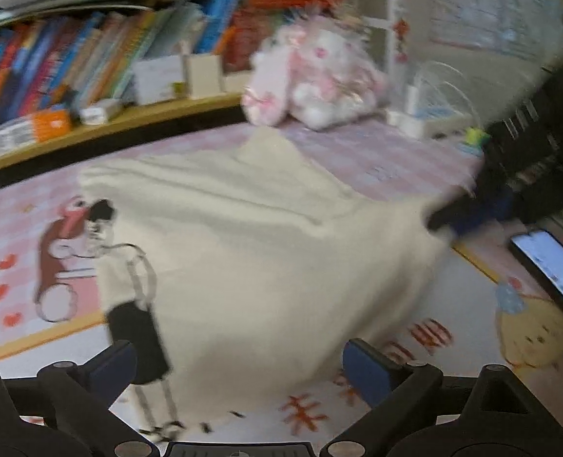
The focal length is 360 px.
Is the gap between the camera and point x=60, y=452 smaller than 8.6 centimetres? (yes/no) yes
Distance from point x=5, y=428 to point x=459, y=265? 32.7 centimetres
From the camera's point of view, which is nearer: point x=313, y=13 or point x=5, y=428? point x=5, y=428
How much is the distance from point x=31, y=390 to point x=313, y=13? 69.6 centimetres
